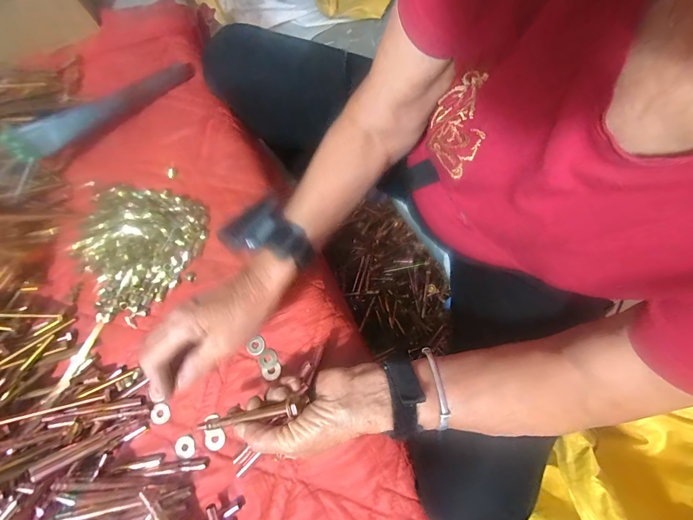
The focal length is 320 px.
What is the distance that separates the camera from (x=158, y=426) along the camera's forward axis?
1.189 feet

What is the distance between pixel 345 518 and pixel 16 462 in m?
0.330

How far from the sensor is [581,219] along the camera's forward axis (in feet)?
0.765

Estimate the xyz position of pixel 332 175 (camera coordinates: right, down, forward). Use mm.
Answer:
(-14, -84, 317)

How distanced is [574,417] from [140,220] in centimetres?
49.8

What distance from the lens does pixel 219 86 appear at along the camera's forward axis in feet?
1.338

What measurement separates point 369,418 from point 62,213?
475 mm

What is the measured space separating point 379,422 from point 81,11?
2.680ft

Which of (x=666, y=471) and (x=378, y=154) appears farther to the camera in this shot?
(x=666, y=471)

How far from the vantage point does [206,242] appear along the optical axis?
1.310 feet

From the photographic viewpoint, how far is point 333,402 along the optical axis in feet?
0.896

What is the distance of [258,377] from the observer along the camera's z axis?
1.194 feet

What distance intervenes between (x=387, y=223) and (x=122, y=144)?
548 millimetres

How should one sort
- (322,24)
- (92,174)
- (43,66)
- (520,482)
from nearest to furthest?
(520,482), (92,174), (43,66), (322,24)

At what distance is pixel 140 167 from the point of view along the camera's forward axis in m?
0.439

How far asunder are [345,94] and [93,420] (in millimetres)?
524

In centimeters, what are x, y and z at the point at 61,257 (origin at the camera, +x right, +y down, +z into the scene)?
(-37.7, -0.4, 41.9)

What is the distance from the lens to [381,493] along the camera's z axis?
0.331 meters

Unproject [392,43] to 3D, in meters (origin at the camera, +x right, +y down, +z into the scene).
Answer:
(0.039, -0.184, 0.270)

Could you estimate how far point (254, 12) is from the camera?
3.254 ft

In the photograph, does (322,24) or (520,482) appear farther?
(322,24)

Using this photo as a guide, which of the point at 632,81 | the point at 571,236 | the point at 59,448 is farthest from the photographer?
the point at 59,448

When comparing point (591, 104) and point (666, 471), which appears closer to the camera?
point (591, 104)
